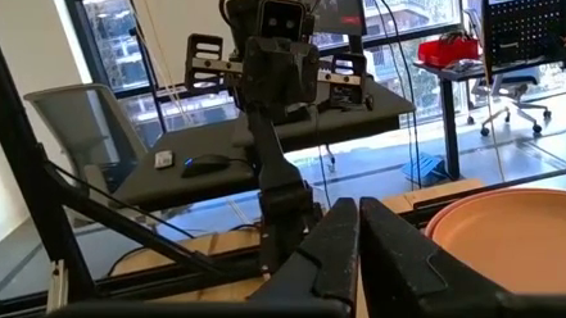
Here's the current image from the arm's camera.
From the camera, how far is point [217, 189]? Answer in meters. Around 1.024 meters.
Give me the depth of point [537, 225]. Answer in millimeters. Around 403 millimeters.
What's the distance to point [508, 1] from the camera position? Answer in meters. Around 1.959 meters.
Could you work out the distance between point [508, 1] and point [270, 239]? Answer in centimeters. Around 191.1 centimeters.
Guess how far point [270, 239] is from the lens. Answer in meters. Around 0.758 meters.
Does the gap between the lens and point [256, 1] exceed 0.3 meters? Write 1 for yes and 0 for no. 1
